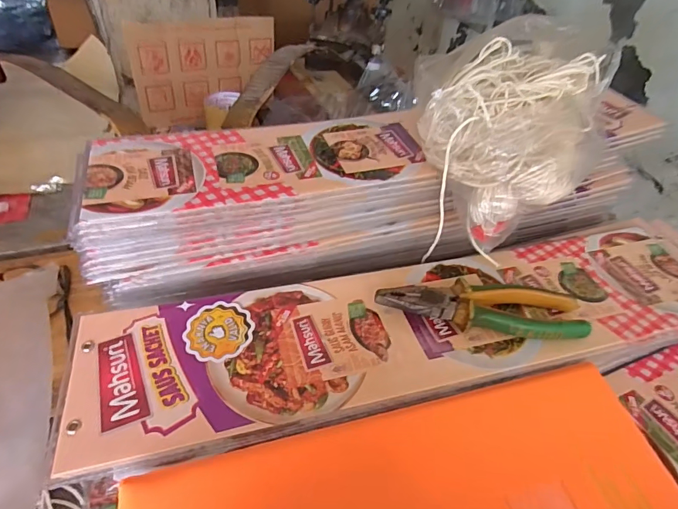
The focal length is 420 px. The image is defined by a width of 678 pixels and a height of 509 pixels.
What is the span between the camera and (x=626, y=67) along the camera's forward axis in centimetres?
106.6

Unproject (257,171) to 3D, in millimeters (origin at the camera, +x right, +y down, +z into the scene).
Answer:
(-72, -73, 374)

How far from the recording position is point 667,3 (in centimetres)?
95.5

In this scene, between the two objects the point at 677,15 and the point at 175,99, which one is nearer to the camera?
the point at 175,99

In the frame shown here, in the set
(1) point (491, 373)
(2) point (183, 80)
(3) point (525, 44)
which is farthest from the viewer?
(2) point (183, 80)

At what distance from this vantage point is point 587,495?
0.27m

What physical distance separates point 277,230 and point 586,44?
1.20 m

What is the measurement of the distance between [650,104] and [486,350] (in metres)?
1.02

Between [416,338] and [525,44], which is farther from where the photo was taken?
[525,44]

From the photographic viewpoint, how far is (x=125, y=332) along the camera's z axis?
32.5 cm

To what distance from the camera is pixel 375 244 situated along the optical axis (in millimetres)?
435

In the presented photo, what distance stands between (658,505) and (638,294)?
19.3 centimetres

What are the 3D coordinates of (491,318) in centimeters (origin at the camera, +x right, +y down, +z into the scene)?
(12.3, 5.1, 34.2)

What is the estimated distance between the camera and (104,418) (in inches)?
10.80

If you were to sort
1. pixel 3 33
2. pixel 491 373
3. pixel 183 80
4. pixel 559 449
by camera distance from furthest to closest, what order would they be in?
pixel 3 33, pixel 183 80, pixel 491 373, pixel 559 449

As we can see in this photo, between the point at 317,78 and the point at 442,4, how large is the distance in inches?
32.99

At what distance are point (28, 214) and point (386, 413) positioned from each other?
535 mm

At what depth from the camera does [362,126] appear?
17.55 inches

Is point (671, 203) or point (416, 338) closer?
point (416, 338)

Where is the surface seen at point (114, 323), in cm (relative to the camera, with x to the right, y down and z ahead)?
(-17.5, 5.4, 32.9)

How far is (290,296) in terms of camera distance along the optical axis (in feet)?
1.21

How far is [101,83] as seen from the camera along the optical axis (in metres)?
0.95

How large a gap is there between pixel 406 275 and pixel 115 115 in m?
0.43
